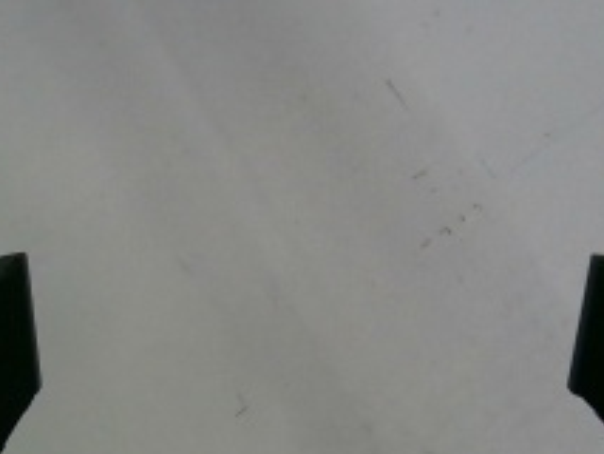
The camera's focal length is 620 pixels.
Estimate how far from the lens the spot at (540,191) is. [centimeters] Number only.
28.7
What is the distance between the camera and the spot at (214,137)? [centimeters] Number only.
27.8
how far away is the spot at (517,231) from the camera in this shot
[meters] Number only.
0.282
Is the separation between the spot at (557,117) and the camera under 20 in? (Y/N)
Y
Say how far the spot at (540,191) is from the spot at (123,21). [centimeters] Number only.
20.6
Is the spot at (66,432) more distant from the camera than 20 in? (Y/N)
N
